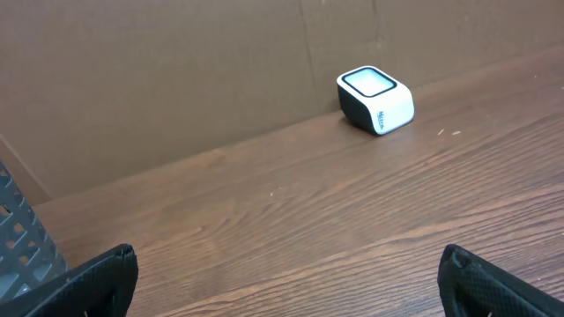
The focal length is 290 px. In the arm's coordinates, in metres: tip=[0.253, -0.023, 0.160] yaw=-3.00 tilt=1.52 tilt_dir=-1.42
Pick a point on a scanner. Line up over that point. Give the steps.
Scanner: pixel (376, 99)
Going straight down, the gripper lands: below the image
Offset right in the image ≈ 0.134 m
Offset up in the image ≈ 0.393 m
Image right, in the arm's axes = (cos(yaw), sin(yaw)) = (cos(-3.00), sin(-3.00)) = (-0.990, -0.141)
Image up, in the arm's axes = (-sin(yaw), cos(yaw)) = (0.141, -0.990)
Move = offset right * image right + offset up * image up = 0.134 * (-0.990, -0.141) + 0.393 * (0.141, -0.990) = (-0.077, -0.408) m
New position = tip + move = (0.253, -0.023) + (-0.077, -0.408) = (0.176, -0.431) m
Distance to move = sqrt((-0.077)^2 + (-0.408)^2) = 0.415 m
Lined up to begin with (within 0.02 m)? 0.415 >= 0.02, so no
